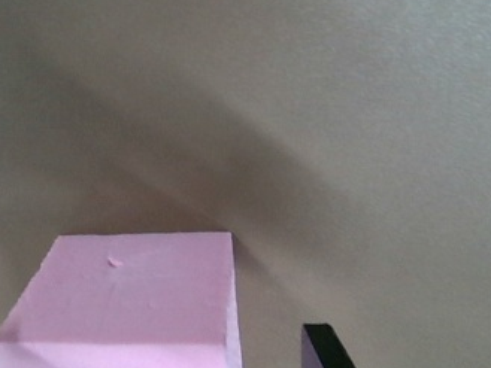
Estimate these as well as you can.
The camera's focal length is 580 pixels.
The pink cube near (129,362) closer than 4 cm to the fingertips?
yes
